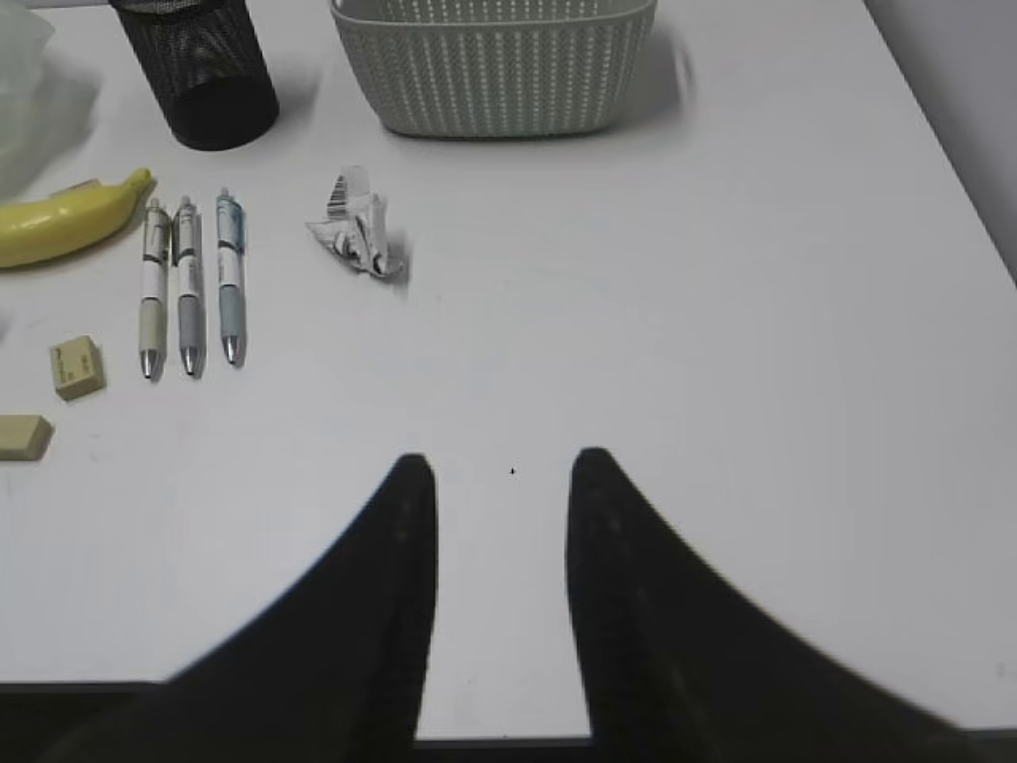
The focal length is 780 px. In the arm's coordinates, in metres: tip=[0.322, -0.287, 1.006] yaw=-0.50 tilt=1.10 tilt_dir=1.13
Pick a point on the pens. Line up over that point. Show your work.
Pens: at (191, 286)
Spot straight below the gripper: below the image
Error right in the image ≈ -0.197 m
Error up in the image ≈ 0.260 m
Image right, in the arm's axes = (cos(yaw), sin(yaw)) = (cos(-0.50), sin(-0.50)) = (0.878, -0.479)
Image up, in the arm's axes = (-sin(yaw), cos(yaw)) = (0.479, 0.878)
Move = error right · image right + error up · image up = -0.197 · (0.878, -0.479) + 0.260 · (0.479, 0.878) = (-0.048, 0.323) m
Target = tip + move = (0.322, -0.287) + (-0.048, 0.323) = (0.274, 0.036) m
Distance to move = √((-0.048)² + 0.323²) = 0.327 m
Lined up already (within 0.02 m)? 0.327 ≥ 0.02, so no
